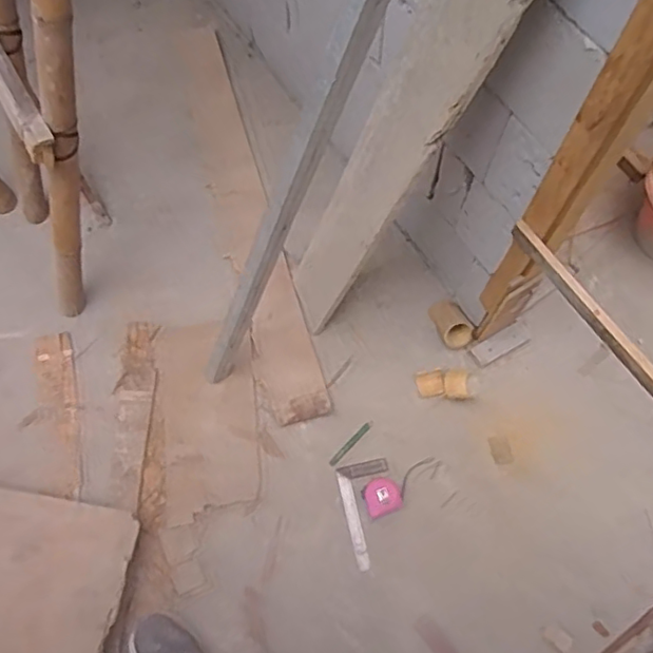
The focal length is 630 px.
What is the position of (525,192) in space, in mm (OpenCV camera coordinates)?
(339, -228, 1063)

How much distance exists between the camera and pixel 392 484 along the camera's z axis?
1.335 meters

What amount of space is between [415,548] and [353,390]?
1.199ft

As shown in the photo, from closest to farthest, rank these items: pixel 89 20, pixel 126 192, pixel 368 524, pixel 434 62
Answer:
1. pixel 434 62
2. pixel 368 524
3. pixel 126 192
4. pixel 89 20

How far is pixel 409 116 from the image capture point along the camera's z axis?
98.1 centimetres

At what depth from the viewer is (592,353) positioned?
1.479m

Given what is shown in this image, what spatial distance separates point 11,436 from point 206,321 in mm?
498

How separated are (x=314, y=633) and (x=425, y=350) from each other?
2.159ft

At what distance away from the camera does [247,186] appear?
164.8 cm

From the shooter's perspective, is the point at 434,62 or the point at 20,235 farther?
the point at 20,235

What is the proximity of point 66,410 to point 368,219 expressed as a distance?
0.810m

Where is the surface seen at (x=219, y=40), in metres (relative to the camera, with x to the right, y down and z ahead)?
(-0.314, -0.844, 1.849)

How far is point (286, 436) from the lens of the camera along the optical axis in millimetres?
1398

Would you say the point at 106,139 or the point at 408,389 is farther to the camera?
the point at 106,139

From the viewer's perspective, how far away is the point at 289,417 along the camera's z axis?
1.412 metres

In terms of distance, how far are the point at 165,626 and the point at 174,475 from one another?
307 millimetres

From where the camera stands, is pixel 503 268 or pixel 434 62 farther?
pixel 503 268

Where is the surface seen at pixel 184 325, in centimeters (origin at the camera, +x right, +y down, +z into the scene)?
(-33.9, -0.3, 149.2)

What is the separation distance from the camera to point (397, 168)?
1052 mm

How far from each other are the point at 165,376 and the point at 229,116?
75.9cm

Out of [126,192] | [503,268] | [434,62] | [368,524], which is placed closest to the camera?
[434,62]

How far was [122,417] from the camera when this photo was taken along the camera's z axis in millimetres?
1405

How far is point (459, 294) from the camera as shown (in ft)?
4.966
